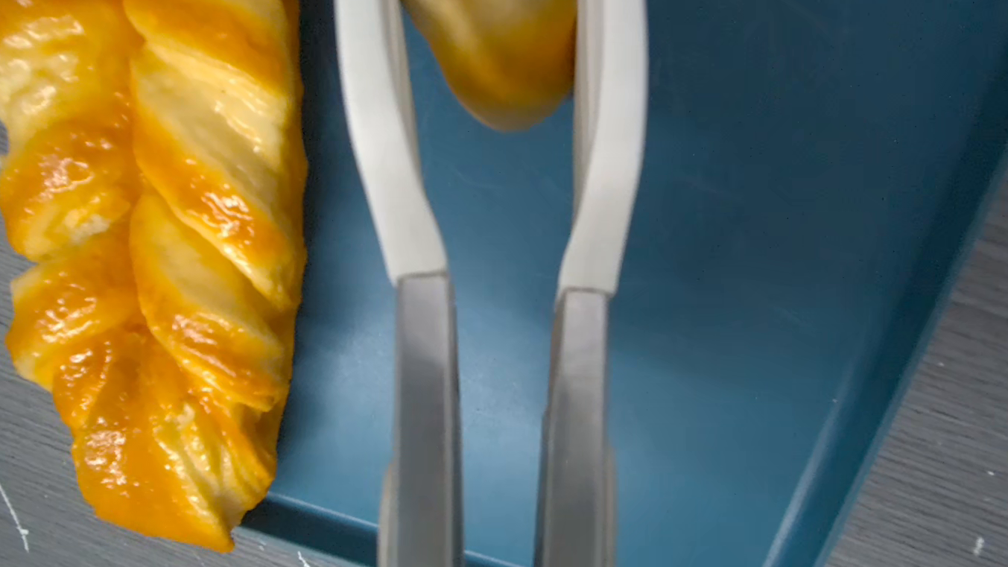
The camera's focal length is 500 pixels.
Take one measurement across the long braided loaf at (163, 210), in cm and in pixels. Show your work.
True span ~ 8.4 cm
Opposite edges: (5, 220), (300, 202)
Span in the image = sqrt((300 - 5)**2 + (220 - 202)**2) = 296 px
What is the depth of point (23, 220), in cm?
14.0
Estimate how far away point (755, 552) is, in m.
0.168
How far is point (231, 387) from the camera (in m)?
0.138
